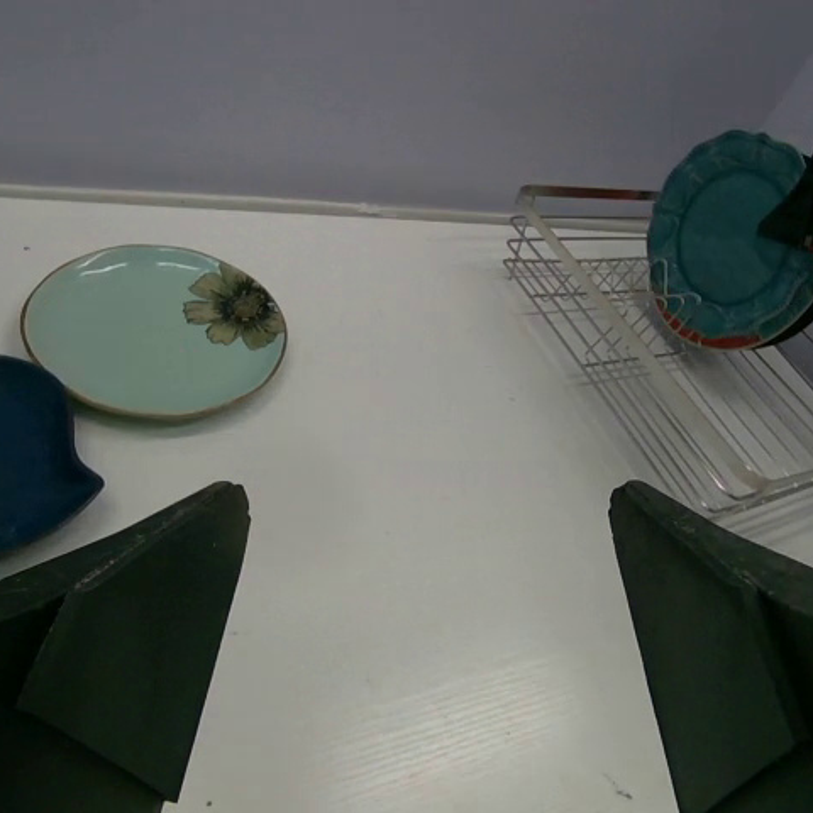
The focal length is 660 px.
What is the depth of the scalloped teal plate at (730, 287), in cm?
67.9
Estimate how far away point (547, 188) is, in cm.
70.5
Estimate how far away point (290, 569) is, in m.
0.448
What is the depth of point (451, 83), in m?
0.709
